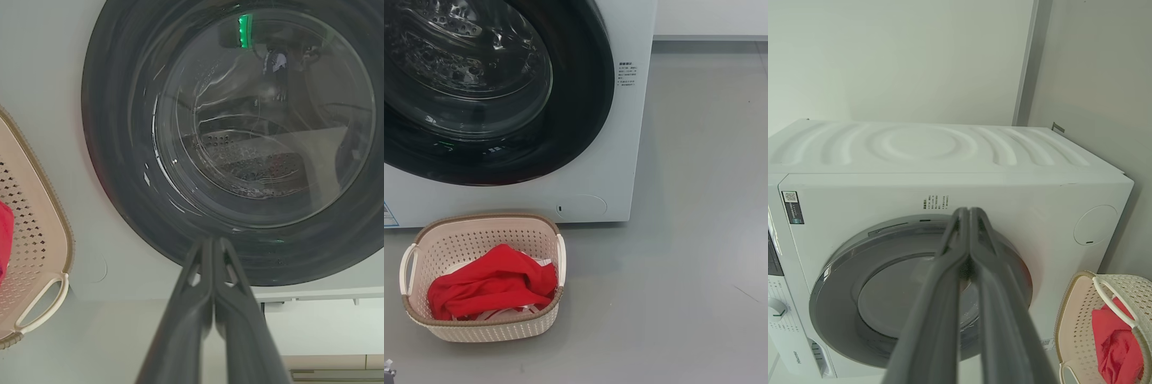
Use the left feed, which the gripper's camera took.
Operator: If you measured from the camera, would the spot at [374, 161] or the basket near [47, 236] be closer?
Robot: spot at [374, 161]
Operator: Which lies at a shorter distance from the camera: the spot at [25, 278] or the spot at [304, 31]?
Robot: spot at [304, 31]
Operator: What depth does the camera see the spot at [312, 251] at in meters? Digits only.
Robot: 0.46
